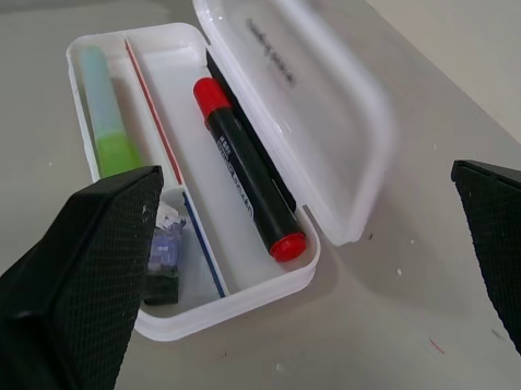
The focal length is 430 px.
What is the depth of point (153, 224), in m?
0.097
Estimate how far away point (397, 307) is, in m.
0.195
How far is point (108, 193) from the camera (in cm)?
7.6
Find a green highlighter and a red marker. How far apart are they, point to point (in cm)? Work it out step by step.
Green highlighter: at (116, 152), depth ≈ 20.5 cm
Red marker: at (283, 237), depth ≈ 18.8 cm
Gap in the image plane ≈ 8.8 cm
Depth gap = 20.5 - 18.8 = 1.7 cm
Total distance = √(gap in the image plane² + depth gap²) = √(8.8² + 1.7²) = 9.0 cm
